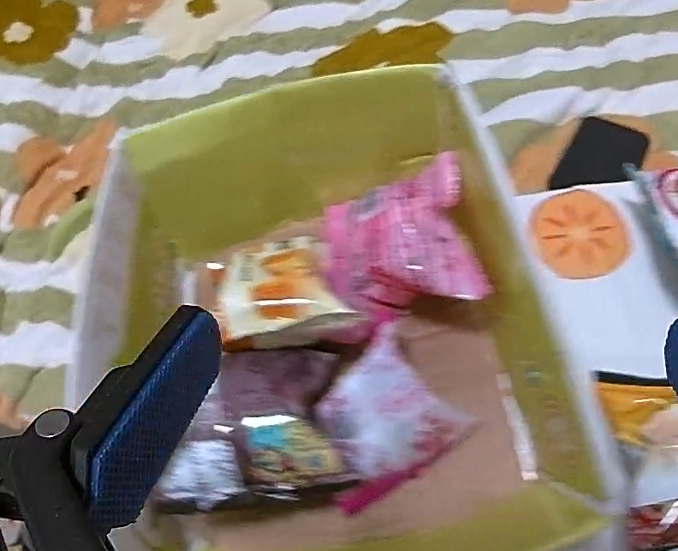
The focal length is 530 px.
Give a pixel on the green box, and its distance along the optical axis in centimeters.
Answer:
(309, 128), 40.7 centimeters

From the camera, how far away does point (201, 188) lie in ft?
1.400

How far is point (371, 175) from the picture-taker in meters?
0.436

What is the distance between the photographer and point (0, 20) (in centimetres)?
99.3

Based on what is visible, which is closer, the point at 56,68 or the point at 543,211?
the point at 543,211

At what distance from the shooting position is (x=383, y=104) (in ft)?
1.281

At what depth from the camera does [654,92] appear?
746 millimetres

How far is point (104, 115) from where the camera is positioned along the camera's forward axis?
3.151 ft

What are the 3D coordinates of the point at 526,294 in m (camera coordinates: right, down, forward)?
(0.104, 0.013, 0.285)

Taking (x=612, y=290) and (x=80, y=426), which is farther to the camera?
(x=612, y=290)

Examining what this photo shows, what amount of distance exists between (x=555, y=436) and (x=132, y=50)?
111.5cm

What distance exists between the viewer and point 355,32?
0.956 meters

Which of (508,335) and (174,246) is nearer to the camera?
(508,335)

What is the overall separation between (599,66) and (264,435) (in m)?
0.846

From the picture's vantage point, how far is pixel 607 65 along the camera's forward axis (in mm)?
803

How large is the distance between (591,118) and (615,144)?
64mm

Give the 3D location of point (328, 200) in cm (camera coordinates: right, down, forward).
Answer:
(-1.0, -6.4, 45.8)
